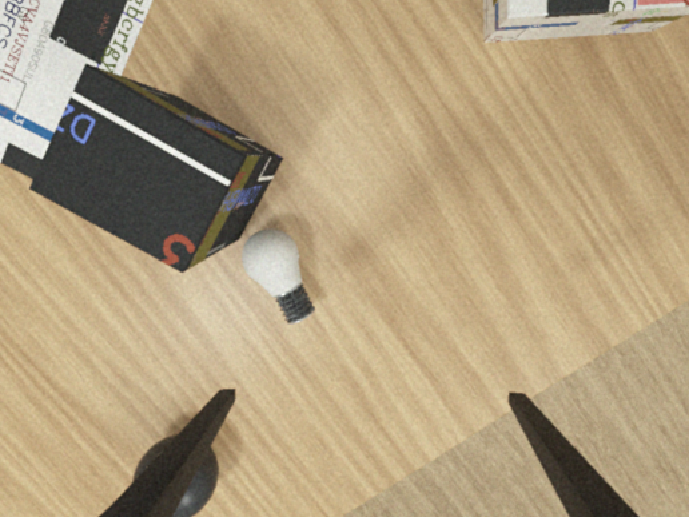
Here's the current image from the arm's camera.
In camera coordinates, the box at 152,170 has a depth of 16.1 centimeters.
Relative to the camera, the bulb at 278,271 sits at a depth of 21.9 centimeters.
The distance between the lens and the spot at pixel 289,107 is 22.7 centimeters.
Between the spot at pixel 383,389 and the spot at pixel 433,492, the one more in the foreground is the spot at pixel 383,389.
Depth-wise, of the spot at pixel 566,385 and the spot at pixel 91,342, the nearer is the spot at pixel 91,342.
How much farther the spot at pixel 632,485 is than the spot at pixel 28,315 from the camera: 100.1 centimeters.
